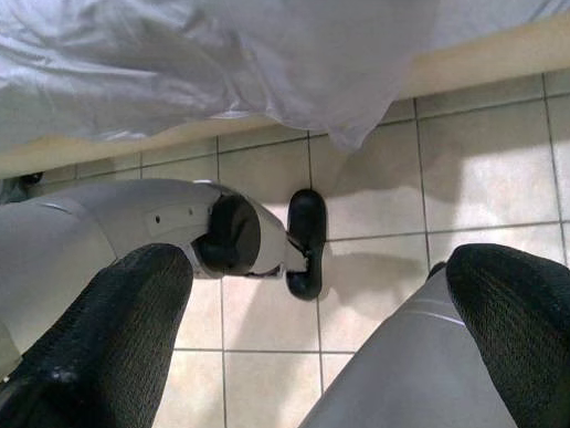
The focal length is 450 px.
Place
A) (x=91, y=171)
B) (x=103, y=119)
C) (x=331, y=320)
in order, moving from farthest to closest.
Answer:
(x=91, y=171) → (x=331, y=320) → (x=103, y=119)

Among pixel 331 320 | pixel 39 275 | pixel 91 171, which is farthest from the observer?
pixel 91 171

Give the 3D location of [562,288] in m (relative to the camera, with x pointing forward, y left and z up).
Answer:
(0.070, -0.045, -0.012)

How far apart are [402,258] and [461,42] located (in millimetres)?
336

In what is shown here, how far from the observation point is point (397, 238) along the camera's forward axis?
686mm

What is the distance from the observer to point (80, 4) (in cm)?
40.3

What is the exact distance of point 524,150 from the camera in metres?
0.63

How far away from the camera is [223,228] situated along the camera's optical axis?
425mm

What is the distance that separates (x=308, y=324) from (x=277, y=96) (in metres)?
0.44

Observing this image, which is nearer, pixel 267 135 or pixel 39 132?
pixel 39 132

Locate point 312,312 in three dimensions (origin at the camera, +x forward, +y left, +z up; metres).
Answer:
(0.736, -0.046, -0.163)

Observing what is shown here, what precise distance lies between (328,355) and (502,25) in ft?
1.71

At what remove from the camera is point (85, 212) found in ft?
0.93

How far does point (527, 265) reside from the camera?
7.8 centimetres

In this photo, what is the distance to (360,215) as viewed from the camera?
710 millimetres

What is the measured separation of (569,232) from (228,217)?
47.6cm

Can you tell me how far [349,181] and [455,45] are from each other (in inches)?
11.78

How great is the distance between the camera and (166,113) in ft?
1.66

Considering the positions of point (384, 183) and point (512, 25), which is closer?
point (512, 25)

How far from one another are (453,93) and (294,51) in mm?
399

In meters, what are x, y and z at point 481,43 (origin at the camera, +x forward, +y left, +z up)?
(0.453, -0.199, 0.173)

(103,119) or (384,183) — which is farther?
(384,183)

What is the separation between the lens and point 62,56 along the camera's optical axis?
442mm
